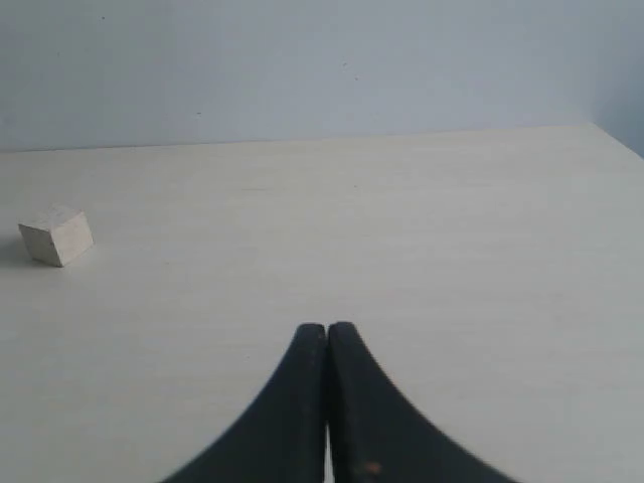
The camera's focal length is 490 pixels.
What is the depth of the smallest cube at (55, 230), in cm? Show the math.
True size ≈ 5.1 cm
Opposite edges: (47, 210), (68, 263)
Size in the image = √((68 − 47)² + (263 − 210)²) = 57 px
Depth = focal length × true size / size in the image = 490 × 5.1 / 57 = 43.8 cm
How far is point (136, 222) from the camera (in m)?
0.507
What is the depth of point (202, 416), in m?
0.317
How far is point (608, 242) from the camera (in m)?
0.471
